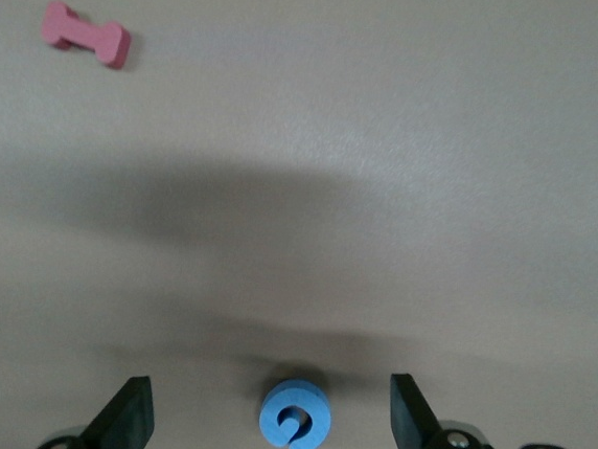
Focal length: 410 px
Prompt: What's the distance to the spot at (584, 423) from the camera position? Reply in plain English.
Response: That's 19.2 cm.

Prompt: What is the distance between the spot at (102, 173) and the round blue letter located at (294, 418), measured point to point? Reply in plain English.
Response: Around 14.0 cm.

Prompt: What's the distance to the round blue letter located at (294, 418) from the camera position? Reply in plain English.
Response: 18.0 cm or so.

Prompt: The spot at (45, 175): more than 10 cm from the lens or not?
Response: Yes

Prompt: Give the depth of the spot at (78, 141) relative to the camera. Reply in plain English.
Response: 18.1 cm.

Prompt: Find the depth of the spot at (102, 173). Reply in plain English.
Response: Looks like 18.2 cm.

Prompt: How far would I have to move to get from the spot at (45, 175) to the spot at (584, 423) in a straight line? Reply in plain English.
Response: Best guess: 28.0 cm.

